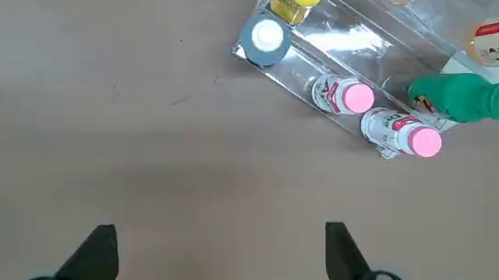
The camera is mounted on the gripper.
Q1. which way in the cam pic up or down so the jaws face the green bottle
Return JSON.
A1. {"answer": "up"}

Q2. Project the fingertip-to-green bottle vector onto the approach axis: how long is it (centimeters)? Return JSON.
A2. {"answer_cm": 28.5}

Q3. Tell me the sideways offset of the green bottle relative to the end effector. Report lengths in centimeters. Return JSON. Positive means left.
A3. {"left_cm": -27.6}

